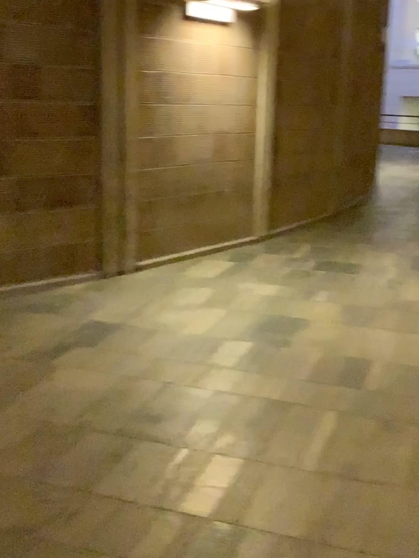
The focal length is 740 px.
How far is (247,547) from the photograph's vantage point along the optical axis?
242cm

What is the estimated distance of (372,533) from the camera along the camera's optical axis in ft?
8.21

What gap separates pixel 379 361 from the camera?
13.6ft

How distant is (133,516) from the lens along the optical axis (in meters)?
2.58

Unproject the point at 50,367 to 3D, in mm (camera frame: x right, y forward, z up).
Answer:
(-841, 3929, -471)

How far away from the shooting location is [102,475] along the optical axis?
2849mm

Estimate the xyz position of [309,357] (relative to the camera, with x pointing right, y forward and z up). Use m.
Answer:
(0.56, 4.16, -0.44)

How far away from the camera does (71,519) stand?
2549 mm

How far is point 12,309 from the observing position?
4.94m

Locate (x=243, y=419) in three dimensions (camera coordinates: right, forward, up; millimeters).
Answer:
(156, 3353, -636)

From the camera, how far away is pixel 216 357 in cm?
414

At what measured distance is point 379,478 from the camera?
2.86m
